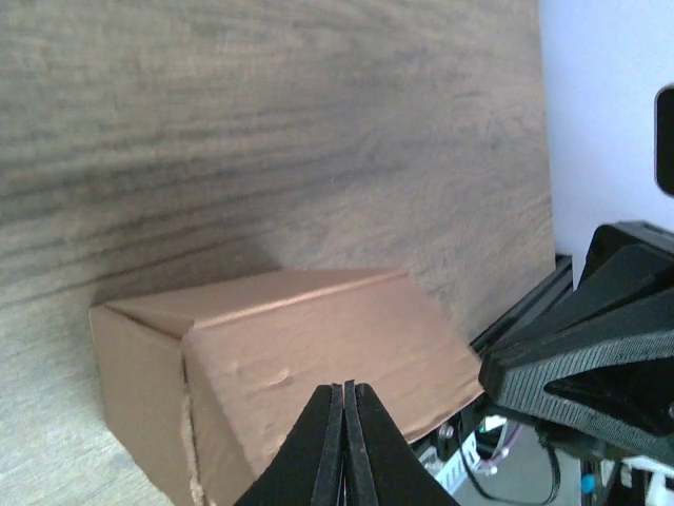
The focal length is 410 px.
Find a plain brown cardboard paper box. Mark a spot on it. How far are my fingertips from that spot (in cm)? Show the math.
Where the fingertips would meet: at (343, 407), depth ≈ 9.5 cm
Plain brown cardboard paper box: at (212, 369), depth ≈ 11.6 cm
Ahead = object depth - fingertip depth = 11.6 - 9.5 = 2.1 cm
Right of the fingertips ≈ -3.7 cm
Down from the fingertips ≈ -0.3 cm
Distance = √(ahead² + right² + down²) = √(2.1² + (-3.7)² + (-0.3)²) = 4.3 cm
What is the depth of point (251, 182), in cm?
24.5
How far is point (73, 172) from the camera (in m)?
0.18
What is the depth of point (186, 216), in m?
0.22
